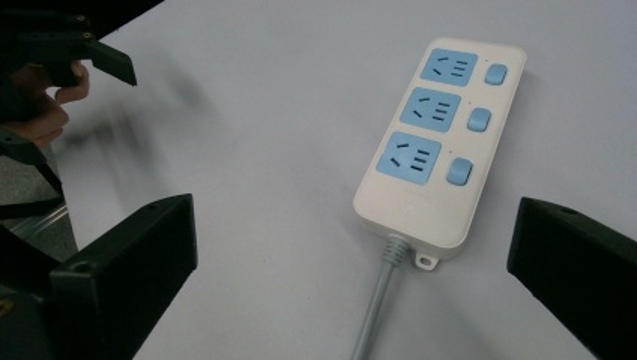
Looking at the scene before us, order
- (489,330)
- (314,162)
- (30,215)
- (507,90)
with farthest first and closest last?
(30,215)
(314,162)
(507,90)
(489,330)

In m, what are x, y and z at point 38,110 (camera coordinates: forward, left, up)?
(0.291, 0.251, 0.063)

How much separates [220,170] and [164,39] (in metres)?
0.233

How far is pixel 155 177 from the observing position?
11.87 inches

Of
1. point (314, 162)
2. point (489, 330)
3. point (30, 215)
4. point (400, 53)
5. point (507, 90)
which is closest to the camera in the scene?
point (489, 330)

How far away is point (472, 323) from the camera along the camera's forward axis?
0.186 m

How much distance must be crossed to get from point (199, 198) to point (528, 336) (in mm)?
248

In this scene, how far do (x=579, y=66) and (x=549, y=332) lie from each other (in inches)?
7.86

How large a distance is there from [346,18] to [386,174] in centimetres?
21.2

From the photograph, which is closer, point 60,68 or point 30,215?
point 60,68

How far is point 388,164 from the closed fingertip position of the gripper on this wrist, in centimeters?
11.1

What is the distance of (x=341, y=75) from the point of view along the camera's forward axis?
0.305m

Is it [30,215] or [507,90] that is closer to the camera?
[507,90]

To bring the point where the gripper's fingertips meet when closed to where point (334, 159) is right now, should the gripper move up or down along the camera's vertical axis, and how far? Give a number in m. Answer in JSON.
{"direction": "up", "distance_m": 0.023}

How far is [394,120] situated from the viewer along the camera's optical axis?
0.231 metres

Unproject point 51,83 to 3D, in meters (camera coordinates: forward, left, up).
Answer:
(0.297, 0.244, 0.089)

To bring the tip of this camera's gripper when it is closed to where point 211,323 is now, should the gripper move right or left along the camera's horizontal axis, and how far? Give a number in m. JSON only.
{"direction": "left", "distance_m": 0.083}

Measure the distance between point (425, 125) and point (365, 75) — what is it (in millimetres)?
99

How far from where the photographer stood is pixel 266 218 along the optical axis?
252mm

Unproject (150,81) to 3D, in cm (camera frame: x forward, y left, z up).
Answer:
(37.3, 19.2, 11.3)

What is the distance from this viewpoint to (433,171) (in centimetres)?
20.6

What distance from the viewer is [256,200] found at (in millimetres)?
263

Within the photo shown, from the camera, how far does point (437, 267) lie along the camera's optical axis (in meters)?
0.205

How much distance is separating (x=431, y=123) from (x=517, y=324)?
13.1 cm

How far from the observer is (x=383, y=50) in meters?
0.307

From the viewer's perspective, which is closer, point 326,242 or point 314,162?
point 326,242

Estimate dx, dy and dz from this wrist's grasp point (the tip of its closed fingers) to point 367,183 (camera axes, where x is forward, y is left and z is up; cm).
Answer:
(10.0, -2.3, 0.4)
